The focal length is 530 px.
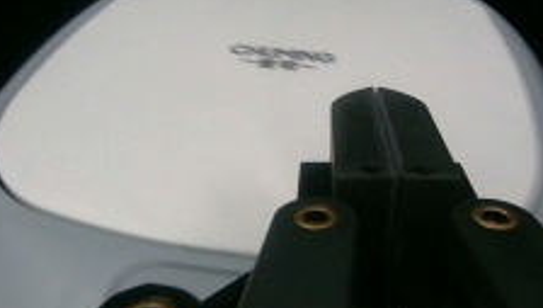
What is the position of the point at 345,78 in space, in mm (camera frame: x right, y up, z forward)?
(26, 26, 178)

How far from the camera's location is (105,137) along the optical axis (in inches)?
6.40

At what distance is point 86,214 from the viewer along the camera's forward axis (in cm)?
14.2

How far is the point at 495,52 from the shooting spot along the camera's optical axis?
0.615 ft

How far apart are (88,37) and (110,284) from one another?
0.363 feet

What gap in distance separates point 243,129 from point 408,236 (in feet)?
0.30

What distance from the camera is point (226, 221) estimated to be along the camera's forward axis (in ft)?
0.45

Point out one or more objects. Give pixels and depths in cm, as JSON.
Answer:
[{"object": "white lid", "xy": [270, 86], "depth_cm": 17.7}]

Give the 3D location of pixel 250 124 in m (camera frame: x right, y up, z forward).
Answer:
(-0.006, 0.009, 0.164)

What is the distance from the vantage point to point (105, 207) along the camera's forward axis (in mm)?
143

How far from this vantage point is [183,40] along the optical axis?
199 millimetres

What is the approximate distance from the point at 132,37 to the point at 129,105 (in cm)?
4.1

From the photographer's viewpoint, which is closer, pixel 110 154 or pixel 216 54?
pixel 110 154

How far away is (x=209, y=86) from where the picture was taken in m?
0.18

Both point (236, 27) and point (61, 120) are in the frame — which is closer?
point (61, 120)

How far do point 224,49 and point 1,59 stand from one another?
3.788 ft

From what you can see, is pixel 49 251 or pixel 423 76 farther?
pixel 423 76

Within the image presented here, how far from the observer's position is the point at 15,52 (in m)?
1.19
